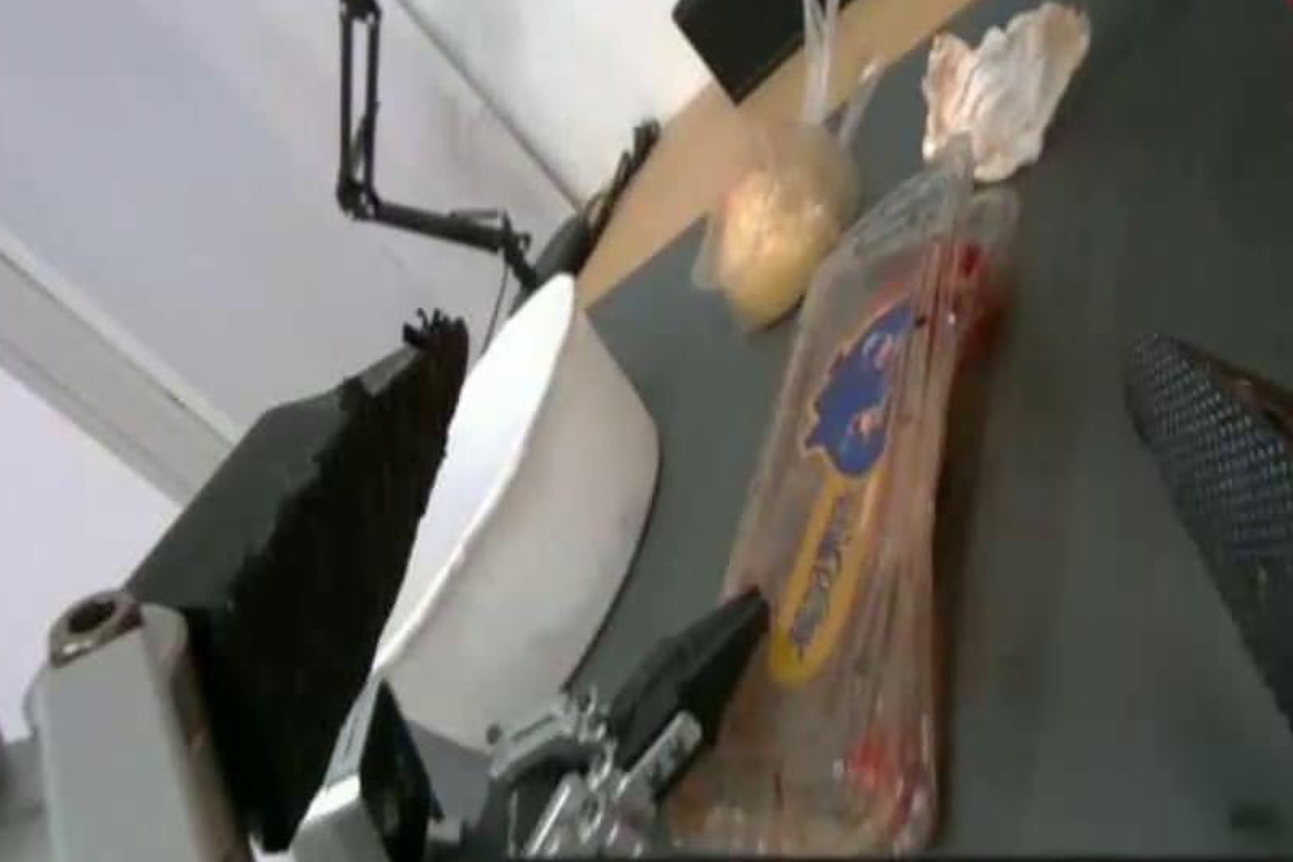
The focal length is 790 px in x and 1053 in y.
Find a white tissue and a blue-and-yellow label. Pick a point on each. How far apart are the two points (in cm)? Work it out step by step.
White tissue: at (995, 94), depth ≈ 35.2 cm
Blue-and-yellow label: at (850, 408), depth ≈ 29.7 cm
Difference across the image ≈ 12.6 cm
Depth difference = 35.2 − 29.7 = 5.5 cm
Distance = √(difference across the image² + depth difference²) = √(12.6² + 5.5²) = 13.7 cm
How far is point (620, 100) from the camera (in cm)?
102.1
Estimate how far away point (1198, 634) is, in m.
0.195
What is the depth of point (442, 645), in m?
0.384
